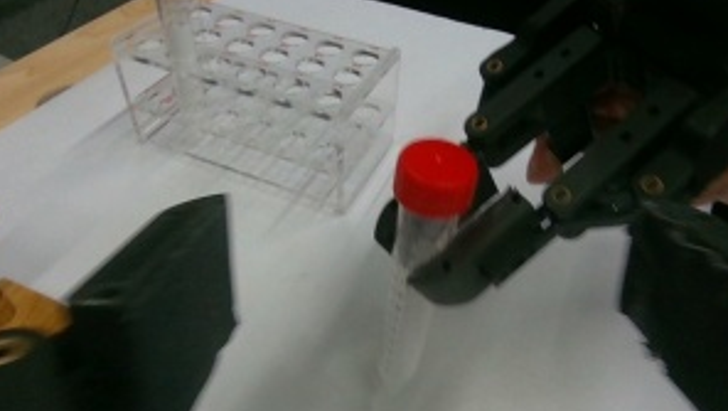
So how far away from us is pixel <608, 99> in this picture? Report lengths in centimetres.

The depth is 19.2 centimetres.

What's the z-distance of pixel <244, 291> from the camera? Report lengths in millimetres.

282 millimetres or so.

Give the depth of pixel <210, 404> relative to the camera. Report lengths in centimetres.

Around 23.7 centimetres.

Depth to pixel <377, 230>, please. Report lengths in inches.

It's about 6.6 inches away.

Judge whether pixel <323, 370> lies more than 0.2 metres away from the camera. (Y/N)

Y

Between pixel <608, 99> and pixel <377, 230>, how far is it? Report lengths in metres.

Just about 0.099 metres.

